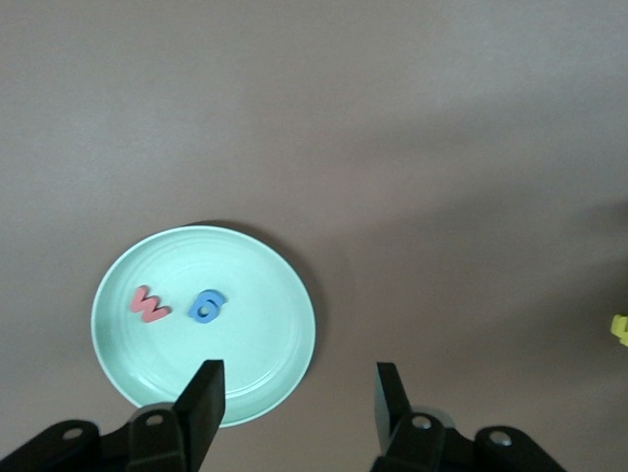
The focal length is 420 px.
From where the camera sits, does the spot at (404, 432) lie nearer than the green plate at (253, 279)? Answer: yes
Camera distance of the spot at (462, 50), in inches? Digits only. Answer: 14.2
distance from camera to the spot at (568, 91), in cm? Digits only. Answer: 37.4
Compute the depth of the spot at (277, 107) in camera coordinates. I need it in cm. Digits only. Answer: 36.5
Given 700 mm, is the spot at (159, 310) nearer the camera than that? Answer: yes
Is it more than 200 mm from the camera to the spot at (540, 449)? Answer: no
